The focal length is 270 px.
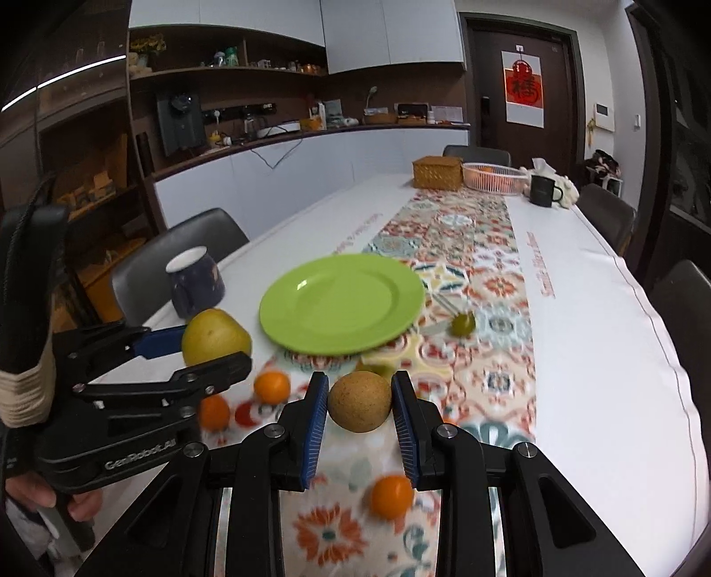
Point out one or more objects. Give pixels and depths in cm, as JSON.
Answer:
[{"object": "pear", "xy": [215, 334], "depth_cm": 14.7}, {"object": "small brown round fruit", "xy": [360, 401], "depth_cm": 10.3}]

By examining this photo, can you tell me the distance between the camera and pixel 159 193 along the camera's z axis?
2.420 ft

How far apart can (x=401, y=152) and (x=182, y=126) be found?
4.814ft

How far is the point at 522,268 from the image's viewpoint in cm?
41.1

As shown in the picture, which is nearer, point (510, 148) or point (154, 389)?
point (154, 389)

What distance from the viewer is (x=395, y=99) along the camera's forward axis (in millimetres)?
1735

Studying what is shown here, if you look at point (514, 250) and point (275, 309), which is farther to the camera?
point (514, 250)

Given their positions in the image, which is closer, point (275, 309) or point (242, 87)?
point (275, 309)

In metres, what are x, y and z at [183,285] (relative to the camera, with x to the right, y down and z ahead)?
(-0.266, -0.031, 0.353)

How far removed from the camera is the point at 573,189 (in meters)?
0.71

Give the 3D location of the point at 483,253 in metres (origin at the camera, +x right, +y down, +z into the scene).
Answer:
(0.227, -0.097, 0.462)

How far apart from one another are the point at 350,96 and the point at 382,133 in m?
0.59

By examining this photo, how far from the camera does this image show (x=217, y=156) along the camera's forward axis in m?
0.92

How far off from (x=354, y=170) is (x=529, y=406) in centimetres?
210.5

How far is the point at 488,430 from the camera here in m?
0.20

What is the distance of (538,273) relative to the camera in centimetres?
39.5

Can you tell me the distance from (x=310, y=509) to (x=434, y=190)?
92.8 cm

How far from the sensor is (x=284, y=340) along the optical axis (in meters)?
0.30
